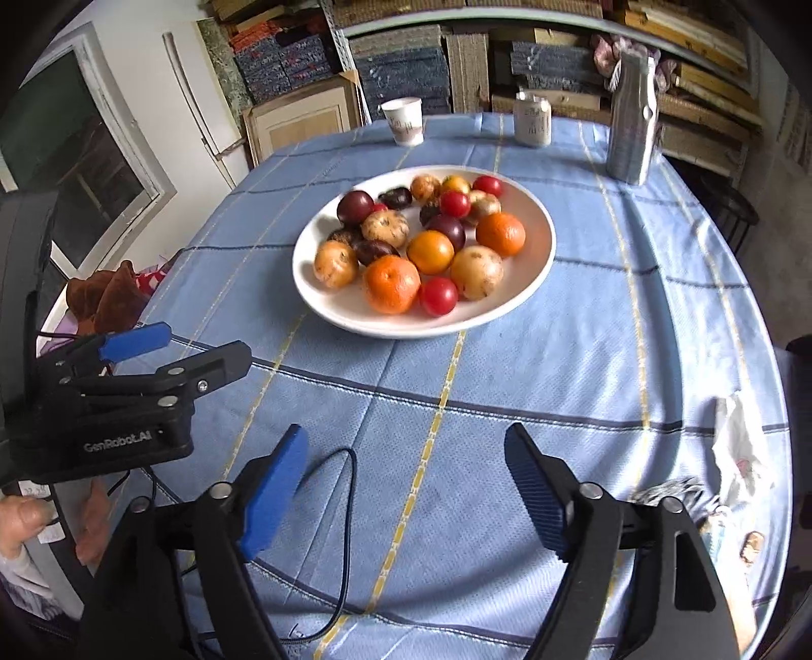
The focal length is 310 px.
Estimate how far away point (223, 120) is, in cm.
106.2
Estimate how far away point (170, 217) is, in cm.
101.1
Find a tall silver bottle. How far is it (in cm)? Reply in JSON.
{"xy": [630, 147], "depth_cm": 29.3}
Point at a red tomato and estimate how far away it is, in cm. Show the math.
Position in the image: (438, 294)
Endpoints: (421, 305), (456, 287)
Span in the image = √((456 − 421)² + (305 − 287)²) = 39 px
Real span ≈ 3.1 cm
Depth = focal length × real span ÷ span in the image = 310 × 3.1 ÷ 39 = 24.6 cm
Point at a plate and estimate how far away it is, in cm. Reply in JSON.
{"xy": [345, 308], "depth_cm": 27.6}
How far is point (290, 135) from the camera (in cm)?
118.0
